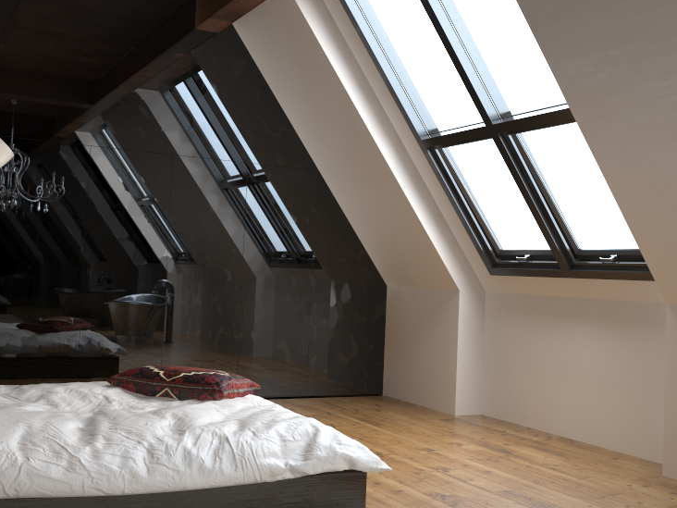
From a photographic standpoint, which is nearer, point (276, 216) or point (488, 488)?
point (488, 488)

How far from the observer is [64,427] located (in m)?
3.40

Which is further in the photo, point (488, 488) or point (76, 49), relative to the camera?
point (76, 49)

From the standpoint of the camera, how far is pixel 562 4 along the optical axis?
416 centimetres

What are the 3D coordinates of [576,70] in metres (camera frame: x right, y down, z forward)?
(1.26, -0.97, 4.36)

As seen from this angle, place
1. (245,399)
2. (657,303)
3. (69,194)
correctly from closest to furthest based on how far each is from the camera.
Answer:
(245,399) < (657,303) < (69,194)

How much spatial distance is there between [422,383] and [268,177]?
2.20m

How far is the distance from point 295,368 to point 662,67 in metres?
4.20

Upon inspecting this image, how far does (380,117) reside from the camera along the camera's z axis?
20.7 feet

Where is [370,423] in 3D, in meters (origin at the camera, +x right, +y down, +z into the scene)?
(0.23, 1.25, 6.10)

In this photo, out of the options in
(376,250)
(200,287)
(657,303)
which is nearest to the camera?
(657,303)

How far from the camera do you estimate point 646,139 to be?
4.29 m

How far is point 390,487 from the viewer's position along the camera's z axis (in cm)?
429

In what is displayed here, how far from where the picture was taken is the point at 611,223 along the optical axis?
531cm

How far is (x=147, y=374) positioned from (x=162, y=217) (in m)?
2.36

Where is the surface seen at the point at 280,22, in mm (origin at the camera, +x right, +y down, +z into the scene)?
(-448, -1788, 6290)

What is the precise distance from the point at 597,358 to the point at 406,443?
1.46m

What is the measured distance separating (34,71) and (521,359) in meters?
4.31

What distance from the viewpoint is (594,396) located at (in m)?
5.72

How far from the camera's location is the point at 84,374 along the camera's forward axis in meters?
6.30

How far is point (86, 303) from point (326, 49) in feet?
8.76

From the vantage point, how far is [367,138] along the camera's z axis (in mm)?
6335

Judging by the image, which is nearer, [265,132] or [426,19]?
[426,19]
